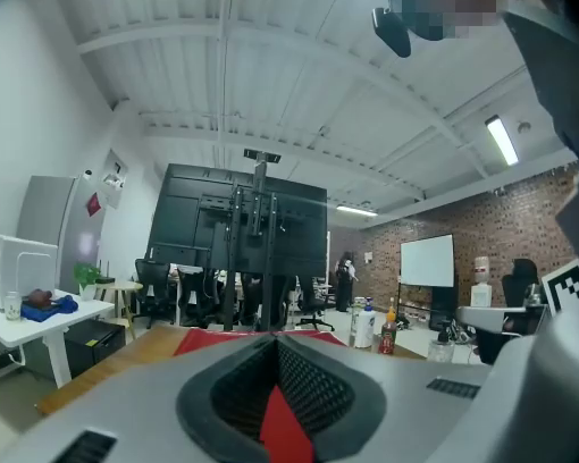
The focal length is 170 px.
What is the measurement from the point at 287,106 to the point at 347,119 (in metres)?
0.86

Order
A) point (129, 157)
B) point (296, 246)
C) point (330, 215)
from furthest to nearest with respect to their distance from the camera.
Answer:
1. point (330, 215)
2. point (129, 157)
3. point (296, 246)

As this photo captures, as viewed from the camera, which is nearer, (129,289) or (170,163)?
(170,163)

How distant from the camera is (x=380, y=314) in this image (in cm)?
395.3

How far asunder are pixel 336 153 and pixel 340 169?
0.31 meters

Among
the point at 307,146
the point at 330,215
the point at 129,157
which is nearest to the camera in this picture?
the point at 129,157

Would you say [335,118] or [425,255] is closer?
[335,118]

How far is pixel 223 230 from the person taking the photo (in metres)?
1.04

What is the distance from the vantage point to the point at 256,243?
109.6 centimetres

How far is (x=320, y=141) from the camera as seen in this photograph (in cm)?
268.8

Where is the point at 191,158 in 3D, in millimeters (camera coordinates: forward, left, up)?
(3027, 1935, 1518)

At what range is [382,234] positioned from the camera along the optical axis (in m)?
5.04

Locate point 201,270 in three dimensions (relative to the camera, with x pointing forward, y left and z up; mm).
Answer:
(1917, 1085, -476)

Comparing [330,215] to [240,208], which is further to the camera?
[330,215]

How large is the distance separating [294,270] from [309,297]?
196.6 cm

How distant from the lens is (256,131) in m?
2.48

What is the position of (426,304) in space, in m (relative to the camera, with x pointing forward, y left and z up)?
(2.945, -2.907, -1.457)

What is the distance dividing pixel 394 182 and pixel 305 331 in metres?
3.89

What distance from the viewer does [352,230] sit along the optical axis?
5584 mm

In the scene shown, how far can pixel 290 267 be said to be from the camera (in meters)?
1.15

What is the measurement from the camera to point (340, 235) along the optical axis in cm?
538.4

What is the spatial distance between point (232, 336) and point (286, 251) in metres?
0.67

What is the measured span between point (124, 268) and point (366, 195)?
540.7 centimetres
